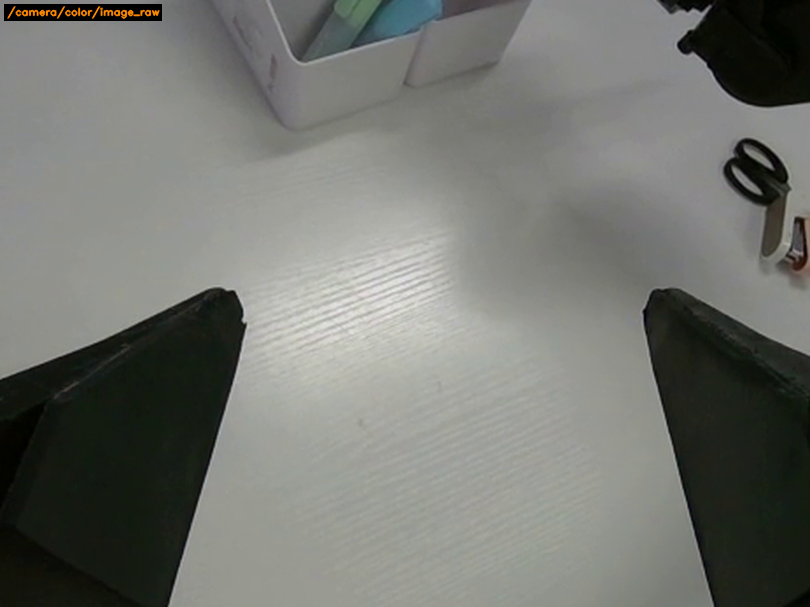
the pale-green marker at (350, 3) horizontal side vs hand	left
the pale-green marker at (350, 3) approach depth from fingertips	28.7 cm
